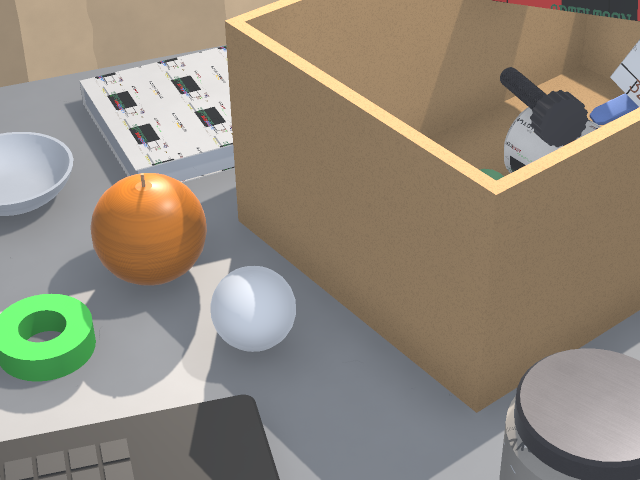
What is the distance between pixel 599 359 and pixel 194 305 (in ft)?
1.082

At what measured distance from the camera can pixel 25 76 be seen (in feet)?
4.297

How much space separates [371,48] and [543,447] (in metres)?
0.424

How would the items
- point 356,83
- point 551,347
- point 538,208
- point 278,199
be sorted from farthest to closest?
1. point 356,83
2. point 278,199
3. point 551,347
4. point 538,208

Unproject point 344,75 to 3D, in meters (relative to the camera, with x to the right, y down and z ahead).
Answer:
(0.018, -0.123, 0.934)

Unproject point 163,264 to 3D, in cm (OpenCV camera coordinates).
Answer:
(-10.7, 1.7, 85.4)

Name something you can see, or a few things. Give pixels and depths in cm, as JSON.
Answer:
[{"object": "ball", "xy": [253, 308], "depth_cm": 80.0}]

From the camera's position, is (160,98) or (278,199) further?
(160,98)

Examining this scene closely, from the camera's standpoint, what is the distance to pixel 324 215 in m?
0.844

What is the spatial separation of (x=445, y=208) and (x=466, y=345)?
0.308ft

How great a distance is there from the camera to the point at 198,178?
99.7cm

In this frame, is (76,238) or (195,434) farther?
(76,238)

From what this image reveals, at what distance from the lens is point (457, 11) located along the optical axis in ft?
3.214

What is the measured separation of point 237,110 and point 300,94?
8.9 centimetres

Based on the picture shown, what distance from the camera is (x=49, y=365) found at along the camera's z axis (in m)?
0.811

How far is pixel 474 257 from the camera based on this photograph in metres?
0.725

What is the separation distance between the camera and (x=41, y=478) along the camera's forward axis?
737 millimetres

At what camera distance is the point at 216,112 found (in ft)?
3.378
